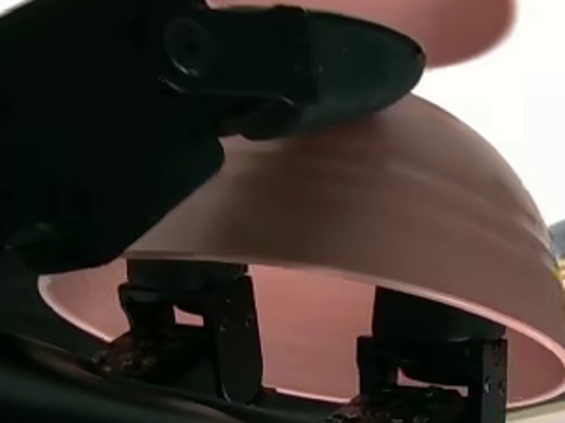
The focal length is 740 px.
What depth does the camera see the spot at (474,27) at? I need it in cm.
About 32.1 centimetres

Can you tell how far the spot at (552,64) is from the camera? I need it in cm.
About 43.5 centimetres

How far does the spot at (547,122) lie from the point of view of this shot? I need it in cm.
About 49.5 centimetres

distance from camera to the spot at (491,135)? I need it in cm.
About 51.2 centimetres

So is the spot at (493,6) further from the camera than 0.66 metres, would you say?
No

